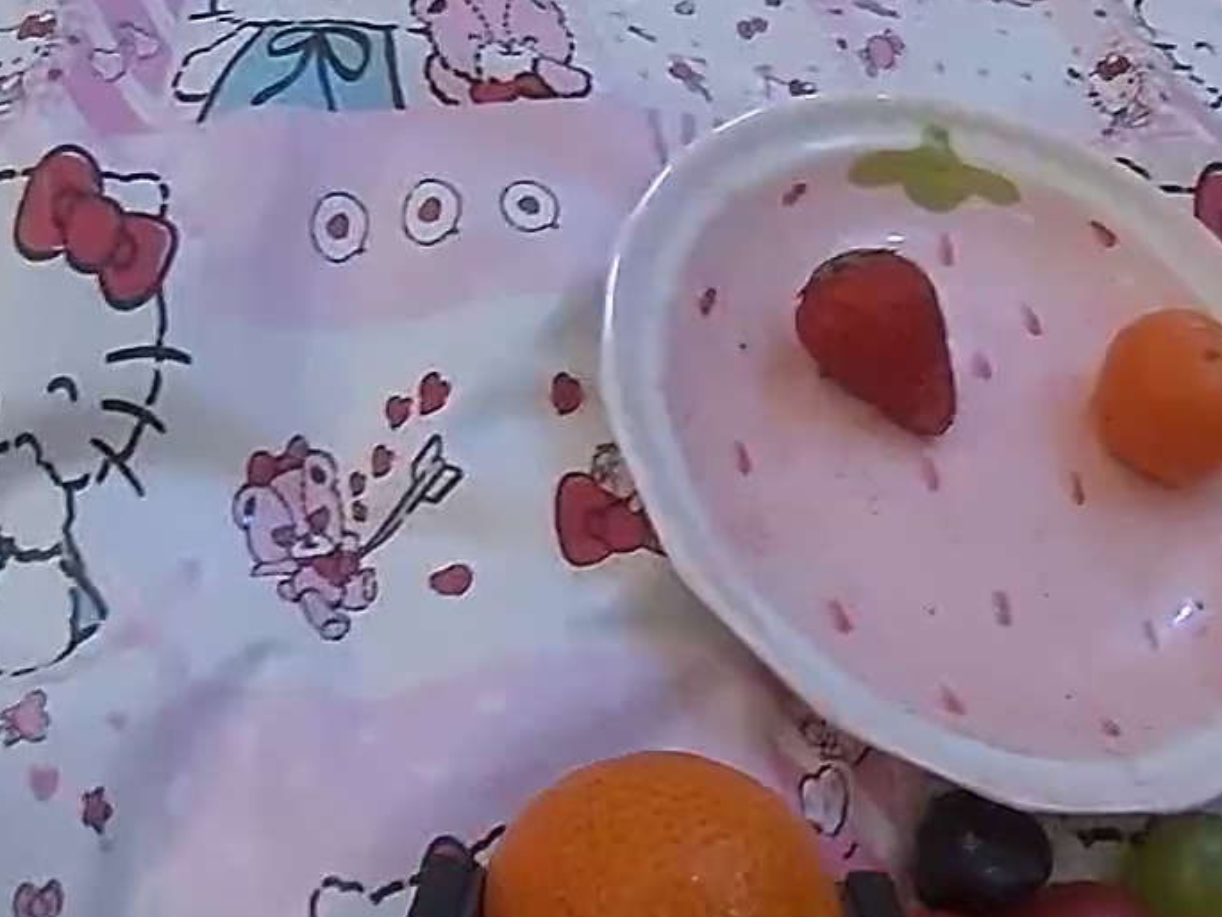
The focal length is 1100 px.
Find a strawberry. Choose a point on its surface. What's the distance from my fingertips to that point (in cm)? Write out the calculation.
Where the fingertips would meet: at (654, 905), depth: about 13.1 cm
Strawberry: at (872, 322), depth: about 23.7 cm
Forward = object depth - fingertip depth = 23.7 - 13.1 = 10.6 cm
Right of the fingertips: about 4.9 cm
Down from the fingertips: about -10.1 cm
Distance = sqrt(forward^2 + right^2 + down^2) = sqrt(10.6^2 + 4.9^2 + (-10.1)^2) = 15.4 cm
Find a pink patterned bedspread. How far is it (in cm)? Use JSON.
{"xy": [68, 508], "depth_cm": 20.5}
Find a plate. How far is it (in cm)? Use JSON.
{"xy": [990, 605], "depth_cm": 24.2}
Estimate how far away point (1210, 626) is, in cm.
24.6
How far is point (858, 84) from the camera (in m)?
0.287
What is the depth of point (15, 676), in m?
0.177
